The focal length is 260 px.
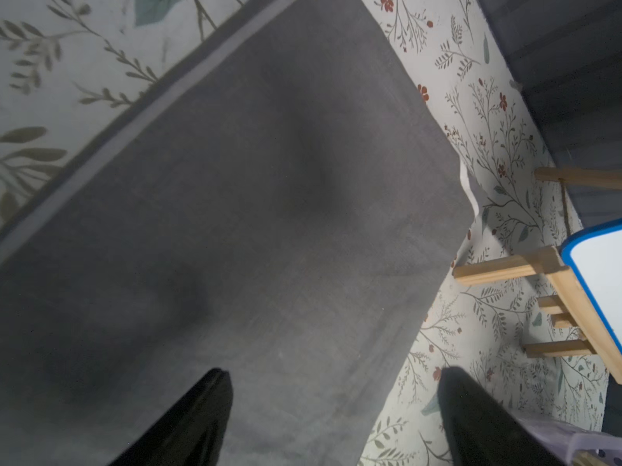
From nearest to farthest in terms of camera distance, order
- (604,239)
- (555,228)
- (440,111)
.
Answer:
(604,239) → (440,111) → (555,228)

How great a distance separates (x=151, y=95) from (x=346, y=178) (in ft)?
0.359

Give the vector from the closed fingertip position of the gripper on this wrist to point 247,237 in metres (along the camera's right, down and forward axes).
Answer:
(-0.041, -0.048, 0.048)

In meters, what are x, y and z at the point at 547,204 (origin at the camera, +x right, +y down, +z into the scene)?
(0.338, -0.038, 0.345)

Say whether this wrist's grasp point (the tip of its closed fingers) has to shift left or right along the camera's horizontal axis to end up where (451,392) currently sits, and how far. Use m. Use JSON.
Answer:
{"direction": "right", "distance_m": 0.039}

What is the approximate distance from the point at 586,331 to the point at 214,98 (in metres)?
0.323

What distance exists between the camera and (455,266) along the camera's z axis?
24.2 centimetres

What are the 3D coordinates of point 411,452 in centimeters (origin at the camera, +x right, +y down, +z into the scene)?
(8.6, 17.4, 21.5)

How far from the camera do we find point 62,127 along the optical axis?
116 millimetres

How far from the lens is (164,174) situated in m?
0.128

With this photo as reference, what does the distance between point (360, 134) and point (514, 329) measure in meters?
0.304

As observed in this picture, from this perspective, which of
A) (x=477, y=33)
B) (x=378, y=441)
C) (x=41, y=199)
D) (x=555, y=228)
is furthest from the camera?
(x=555, y=228)

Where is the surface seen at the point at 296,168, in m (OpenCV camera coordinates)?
(-0.008, -0.035, 0.153)

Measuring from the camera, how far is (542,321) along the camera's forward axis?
0.339m

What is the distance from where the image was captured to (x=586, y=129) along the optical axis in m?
0.337

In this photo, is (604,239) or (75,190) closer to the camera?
(75,190)

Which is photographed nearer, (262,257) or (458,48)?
(262,257)

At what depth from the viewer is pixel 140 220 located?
12.3 cm

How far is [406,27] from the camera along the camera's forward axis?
209 millimetres

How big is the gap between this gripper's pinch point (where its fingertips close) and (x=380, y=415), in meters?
0.138

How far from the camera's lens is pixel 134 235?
0.122 metres

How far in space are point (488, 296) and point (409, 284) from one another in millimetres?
135

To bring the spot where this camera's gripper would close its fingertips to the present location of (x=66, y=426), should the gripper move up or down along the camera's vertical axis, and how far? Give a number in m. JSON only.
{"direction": "down", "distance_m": 0.023}

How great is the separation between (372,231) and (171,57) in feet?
0.470

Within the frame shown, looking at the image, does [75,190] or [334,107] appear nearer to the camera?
[75,190]

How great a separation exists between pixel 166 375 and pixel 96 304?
0.044 m

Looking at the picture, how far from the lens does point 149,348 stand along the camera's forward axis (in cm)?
12.7
